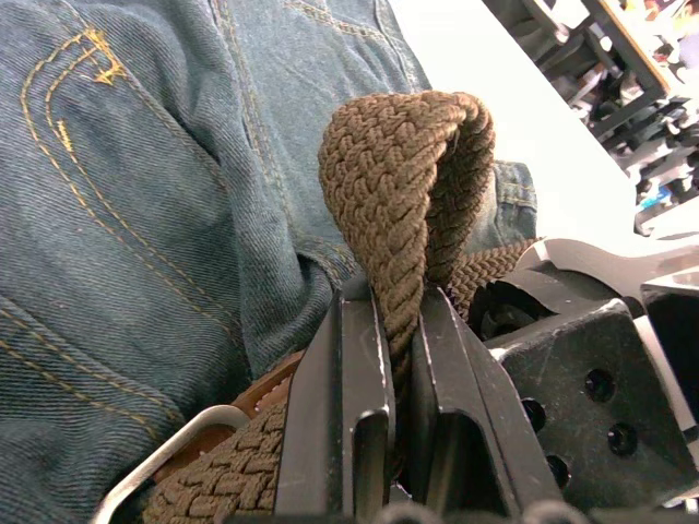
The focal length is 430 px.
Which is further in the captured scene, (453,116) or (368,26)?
(368,26)

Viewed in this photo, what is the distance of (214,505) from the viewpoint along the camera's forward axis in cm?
7.3

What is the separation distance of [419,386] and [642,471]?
0.053 metres

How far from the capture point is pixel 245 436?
3.28 inches

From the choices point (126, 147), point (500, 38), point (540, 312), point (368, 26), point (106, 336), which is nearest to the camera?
point (540, 312)

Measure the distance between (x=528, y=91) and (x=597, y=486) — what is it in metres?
0.466

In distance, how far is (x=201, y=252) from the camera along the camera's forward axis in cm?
14.5

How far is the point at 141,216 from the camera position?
13.9cm

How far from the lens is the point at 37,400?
106mm

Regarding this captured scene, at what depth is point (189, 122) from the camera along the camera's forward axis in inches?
6.16

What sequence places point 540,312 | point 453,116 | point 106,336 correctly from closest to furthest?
1. point 453,116
2. point 540,312
3. point 106,336

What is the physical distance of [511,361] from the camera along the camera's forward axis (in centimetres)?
8.2

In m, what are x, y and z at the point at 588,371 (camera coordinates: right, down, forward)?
(0.046, 0.022, 0.084)

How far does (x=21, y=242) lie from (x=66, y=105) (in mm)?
48

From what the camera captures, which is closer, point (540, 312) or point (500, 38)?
point (540, 312)

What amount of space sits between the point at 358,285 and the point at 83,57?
0.132m

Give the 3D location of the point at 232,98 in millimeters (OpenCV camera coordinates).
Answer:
(-44, -60, 160)

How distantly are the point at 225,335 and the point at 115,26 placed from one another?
11.8 cm

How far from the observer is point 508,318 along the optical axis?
0.372ft

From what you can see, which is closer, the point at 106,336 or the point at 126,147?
the point at 106,336

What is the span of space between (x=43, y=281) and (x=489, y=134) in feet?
0.395

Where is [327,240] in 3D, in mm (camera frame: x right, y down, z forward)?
(-10, -8, 176)

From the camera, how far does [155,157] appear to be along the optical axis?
0.483 ft
